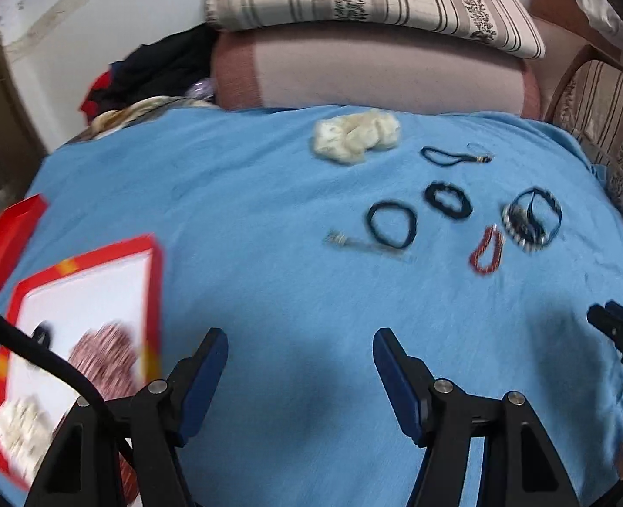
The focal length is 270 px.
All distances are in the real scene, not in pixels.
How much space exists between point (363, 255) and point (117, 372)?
0.227 m

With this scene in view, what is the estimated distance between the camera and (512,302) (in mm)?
200

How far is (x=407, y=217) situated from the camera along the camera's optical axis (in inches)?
10.28

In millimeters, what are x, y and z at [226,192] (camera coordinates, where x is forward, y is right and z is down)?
(295, -98, -71)

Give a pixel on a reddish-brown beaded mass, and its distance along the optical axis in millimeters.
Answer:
(106, 357), 146 millimeters

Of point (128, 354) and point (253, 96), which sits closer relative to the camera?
point (128, 354)

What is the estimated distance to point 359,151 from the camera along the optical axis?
0.311 meters

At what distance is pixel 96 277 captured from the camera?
22.3cm

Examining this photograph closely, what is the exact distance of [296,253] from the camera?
0.241 metres

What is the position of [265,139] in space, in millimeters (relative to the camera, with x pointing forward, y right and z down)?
(366, -67, -168)

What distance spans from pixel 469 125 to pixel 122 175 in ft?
2.057

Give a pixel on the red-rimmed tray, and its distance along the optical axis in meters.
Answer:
[86, 267], 0.224 meters

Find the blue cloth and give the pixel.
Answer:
(260, 214)

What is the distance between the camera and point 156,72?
0.454 meters

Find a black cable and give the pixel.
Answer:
(21, 346)

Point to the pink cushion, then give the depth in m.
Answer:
(369,75), 0.426 m

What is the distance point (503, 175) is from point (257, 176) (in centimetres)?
34.9

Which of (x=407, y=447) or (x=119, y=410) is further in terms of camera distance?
(x=407, y=447)

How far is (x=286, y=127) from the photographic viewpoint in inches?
15.28

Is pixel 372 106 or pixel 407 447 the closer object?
pixel 407 447

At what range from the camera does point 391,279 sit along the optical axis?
0.222m

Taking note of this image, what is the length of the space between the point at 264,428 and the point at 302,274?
0.128m
